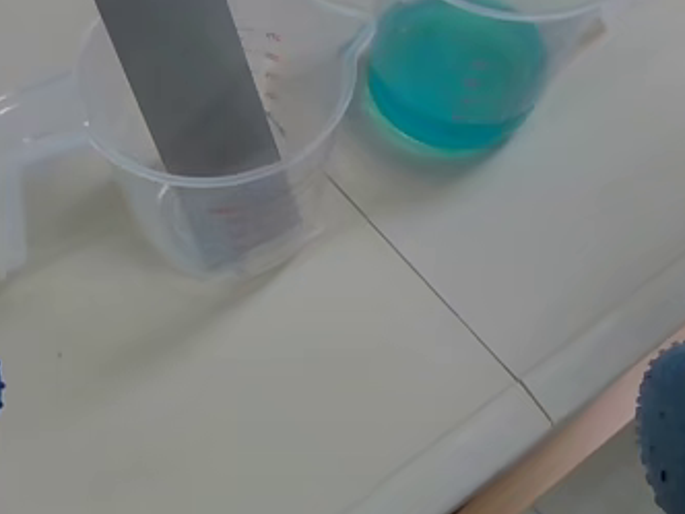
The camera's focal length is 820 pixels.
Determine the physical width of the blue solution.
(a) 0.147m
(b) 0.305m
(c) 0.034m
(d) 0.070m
(d) 0.070m
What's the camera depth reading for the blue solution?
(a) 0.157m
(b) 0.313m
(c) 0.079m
(b) 0.313m
